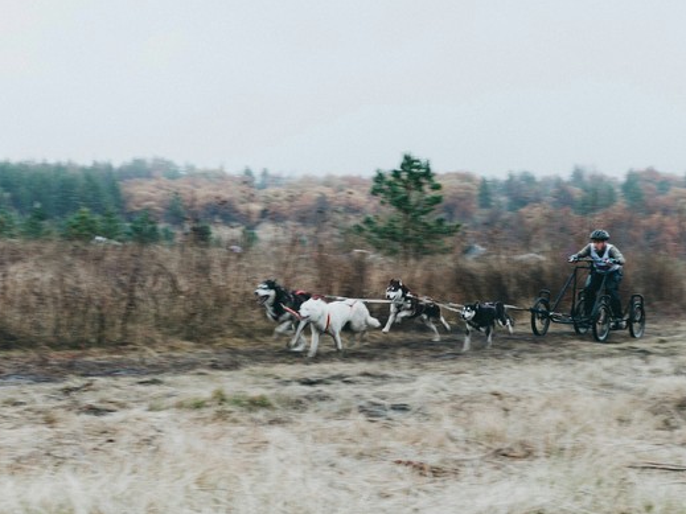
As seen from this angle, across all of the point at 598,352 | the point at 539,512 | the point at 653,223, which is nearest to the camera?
the point at 539,512

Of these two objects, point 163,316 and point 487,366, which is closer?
point 487,366

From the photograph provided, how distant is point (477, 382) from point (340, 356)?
8.35ft

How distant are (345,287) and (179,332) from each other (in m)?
3.29

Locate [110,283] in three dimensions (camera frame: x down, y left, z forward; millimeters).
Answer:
(385, 3376, 10929)

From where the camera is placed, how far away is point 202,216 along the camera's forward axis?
14390mm

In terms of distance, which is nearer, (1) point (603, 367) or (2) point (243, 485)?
(2) point (243, 485)

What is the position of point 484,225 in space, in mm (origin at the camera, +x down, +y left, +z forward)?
(-738, -3300, 17403)

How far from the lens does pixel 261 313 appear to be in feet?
38.3

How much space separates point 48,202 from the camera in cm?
5221

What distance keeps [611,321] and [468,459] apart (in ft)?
26.2

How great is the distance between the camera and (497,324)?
11.0 meters

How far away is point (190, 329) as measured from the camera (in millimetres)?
10884

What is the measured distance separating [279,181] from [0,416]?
58.9 metres

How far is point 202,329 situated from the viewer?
1096 centimetres

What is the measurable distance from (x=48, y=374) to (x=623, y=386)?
619 centimetres

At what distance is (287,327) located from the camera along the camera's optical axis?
33.5 ft

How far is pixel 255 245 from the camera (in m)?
13.0

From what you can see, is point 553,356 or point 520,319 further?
point 520,319

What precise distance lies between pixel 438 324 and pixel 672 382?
5842mm

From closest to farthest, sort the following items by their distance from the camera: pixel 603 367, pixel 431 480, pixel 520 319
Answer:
pixel 431 480, pixel 603 367, pixel 520 319

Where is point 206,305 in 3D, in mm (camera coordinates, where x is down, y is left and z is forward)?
(730, 2028, 11189)

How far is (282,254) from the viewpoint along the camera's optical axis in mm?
12828
